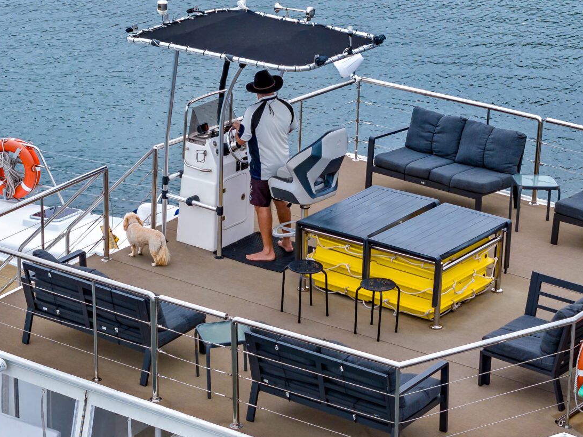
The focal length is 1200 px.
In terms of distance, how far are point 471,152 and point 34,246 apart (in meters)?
9.76

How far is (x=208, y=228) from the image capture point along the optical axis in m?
14.7

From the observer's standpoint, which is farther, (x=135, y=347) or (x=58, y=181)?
(x=58, y=181)

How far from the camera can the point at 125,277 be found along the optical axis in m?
14.1

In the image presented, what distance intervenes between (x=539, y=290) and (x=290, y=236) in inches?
130

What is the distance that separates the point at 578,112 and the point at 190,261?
20013 millimetres

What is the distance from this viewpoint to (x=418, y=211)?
1426cm

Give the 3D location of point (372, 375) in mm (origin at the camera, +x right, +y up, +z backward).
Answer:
(668, -1302, -9923)

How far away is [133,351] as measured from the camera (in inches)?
485

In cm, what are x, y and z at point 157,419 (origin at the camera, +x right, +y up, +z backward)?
(-128, -192, -1138)

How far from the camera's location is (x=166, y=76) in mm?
34926

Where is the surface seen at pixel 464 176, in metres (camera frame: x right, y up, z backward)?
(2.26, 0.55, -15.68)

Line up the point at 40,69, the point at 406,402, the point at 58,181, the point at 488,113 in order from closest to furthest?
the point at 406,402 < the point at 488,113 < the point at 58,181 < the point at 40,69

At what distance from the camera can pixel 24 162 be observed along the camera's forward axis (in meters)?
22.5

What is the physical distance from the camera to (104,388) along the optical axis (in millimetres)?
11553

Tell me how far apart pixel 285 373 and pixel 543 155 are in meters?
21.1

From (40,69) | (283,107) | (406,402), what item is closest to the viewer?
(406,402)

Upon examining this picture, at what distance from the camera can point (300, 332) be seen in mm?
12711

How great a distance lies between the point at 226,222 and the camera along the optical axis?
1486 cm

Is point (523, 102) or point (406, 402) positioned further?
point (523, 102)

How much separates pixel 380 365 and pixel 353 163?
7326 millimetres

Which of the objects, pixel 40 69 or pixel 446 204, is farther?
pixel 40 69

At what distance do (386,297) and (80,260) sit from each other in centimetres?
343
